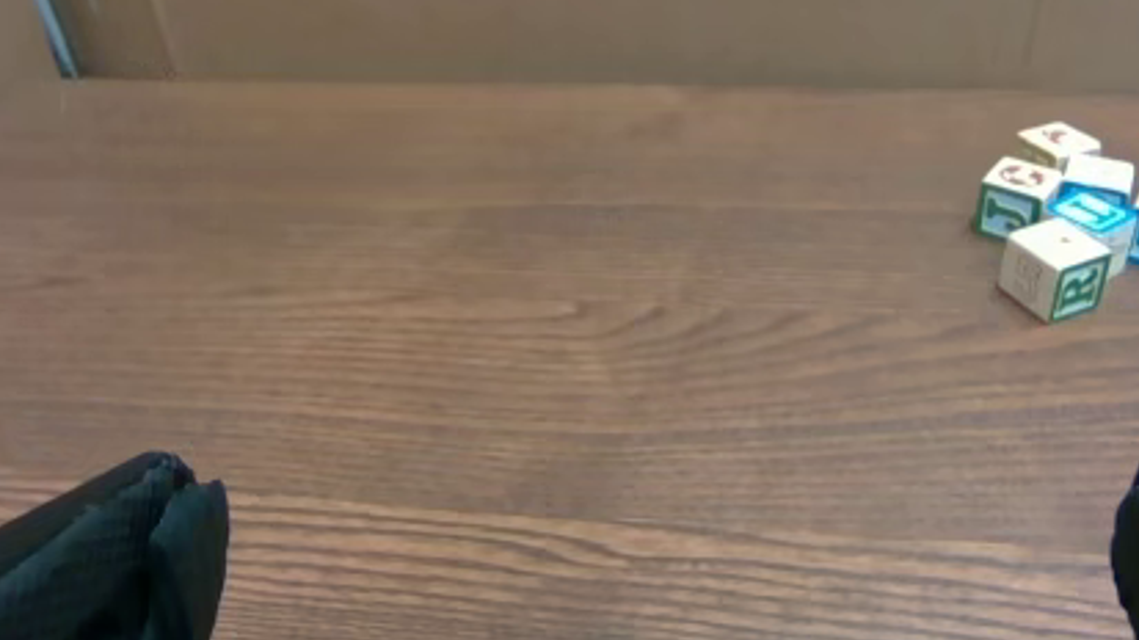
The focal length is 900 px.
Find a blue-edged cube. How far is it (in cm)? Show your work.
Pixel: (1085, 211)
Edge pixels: (1075, 194), (1130, 252)
Size in pixels = sqrt((1130 - 1075)^2 + (252 - 194)^2) = 80 px
Physical size: about 3.4 cm
Distance from the camera = focal length * physical size / size in pixels = 900 * 3.4 / 80 = 38.2 cm
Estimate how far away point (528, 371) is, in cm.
37.5
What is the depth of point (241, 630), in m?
0.274
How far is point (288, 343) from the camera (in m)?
0.397
